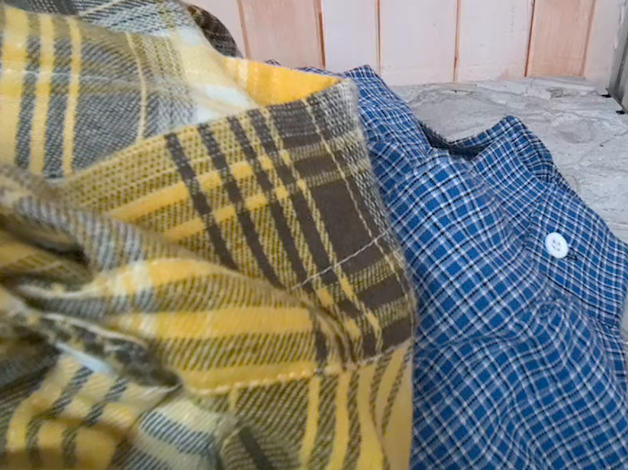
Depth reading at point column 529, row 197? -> 26.3cm.
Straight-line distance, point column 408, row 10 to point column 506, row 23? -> 8.9cm.
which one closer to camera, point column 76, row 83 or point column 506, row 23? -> Point column 76, row 83.
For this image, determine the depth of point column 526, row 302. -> 17.8cm.
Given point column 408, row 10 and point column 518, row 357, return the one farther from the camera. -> Point column 408, row 10.
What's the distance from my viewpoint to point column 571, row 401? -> 17.5cm.
